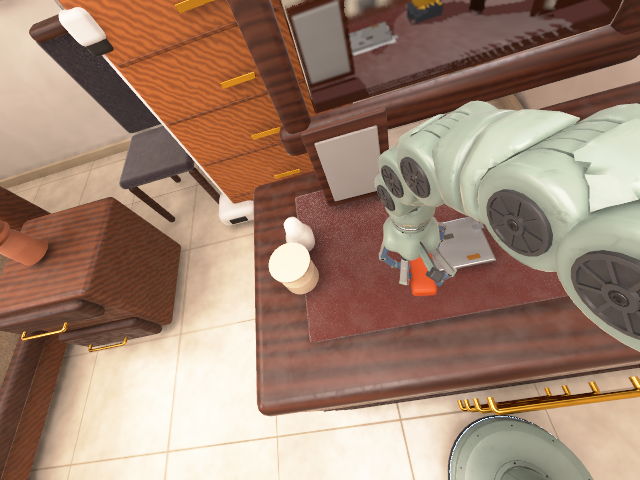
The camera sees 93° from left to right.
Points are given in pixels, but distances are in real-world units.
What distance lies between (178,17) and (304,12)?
652mm

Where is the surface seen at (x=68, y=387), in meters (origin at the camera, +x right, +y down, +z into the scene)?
(-1.569, 0.920, 1.891)

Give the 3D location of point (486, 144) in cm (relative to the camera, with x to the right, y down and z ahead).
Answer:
(11.2, -6.4, 20.4)

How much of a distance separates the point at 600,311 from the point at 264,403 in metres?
0.764

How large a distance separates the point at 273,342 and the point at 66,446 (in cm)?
181.7

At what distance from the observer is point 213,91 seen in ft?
4.517

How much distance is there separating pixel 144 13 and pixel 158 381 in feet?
5.894

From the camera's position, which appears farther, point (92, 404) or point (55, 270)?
point (92, 404)

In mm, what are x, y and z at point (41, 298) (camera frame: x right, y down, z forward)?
(-1299, 273, 1414)

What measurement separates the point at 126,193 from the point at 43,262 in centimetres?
127.2

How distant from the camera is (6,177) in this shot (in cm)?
316.1

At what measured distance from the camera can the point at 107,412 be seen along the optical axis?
5.743 feet

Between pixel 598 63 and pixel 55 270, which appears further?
pixel 55 270

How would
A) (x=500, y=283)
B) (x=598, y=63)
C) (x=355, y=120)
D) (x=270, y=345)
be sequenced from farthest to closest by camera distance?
(x=598, y=63) → (x=270, y=345) → (x=500, y=283) → (x=355, y=120)

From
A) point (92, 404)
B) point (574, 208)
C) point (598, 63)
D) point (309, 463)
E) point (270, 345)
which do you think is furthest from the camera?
point (92, 404)

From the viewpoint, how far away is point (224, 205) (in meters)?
2.096

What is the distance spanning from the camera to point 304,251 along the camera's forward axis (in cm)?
77.1

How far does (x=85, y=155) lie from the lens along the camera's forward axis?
2952 millimetres

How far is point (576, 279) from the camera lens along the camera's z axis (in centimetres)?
15.9

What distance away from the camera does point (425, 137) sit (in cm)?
26.3

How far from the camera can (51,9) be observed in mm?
2019

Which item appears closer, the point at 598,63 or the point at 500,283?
the point at 500,283

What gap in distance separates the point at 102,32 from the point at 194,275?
137.3cm
